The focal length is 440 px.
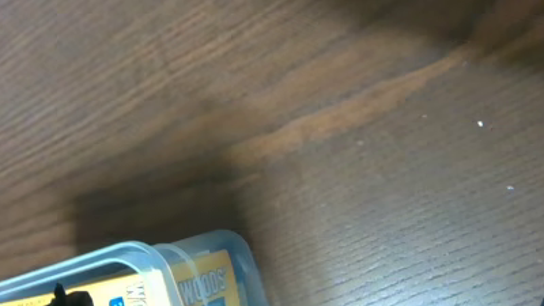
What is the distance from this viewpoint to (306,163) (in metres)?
0.252

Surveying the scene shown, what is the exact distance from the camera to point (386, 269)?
0.773ft

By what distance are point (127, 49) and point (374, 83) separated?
0.538 feet

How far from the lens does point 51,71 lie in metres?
0.324

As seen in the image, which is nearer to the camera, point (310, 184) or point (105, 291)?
point (105, 291)

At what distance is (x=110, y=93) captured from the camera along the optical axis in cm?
30.5

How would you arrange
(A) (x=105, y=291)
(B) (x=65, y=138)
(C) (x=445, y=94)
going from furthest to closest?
(B) (x=65, y=138), (C) (x=445, y=94), (A) (x=105, y=291)

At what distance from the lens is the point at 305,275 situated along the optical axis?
0.254 meters

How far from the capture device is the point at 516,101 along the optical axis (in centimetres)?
20.9

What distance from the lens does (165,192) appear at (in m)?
0.290

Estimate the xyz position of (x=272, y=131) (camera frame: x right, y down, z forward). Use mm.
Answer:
(1, -13, 260)

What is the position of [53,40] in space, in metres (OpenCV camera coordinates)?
(-0.150, -0.078, 0.323)

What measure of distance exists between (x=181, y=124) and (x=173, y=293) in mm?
123

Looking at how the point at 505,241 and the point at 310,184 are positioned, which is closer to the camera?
the point at 505,241

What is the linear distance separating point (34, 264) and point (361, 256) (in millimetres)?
243

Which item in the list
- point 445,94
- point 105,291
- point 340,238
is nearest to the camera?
point 105,291

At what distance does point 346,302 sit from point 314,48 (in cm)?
14.5

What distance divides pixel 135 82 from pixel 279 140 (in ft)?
0.352

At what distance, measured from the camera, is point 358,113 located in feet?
0.788

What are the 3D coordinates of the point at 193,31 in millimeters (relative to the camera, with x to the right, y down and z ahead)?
(-47, -74, 279)

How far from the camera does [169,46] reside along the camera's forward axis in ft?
0.940

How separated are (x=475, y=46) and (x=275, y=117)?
0.114 metres

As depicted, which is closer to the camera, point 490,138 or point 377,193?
point 490,138
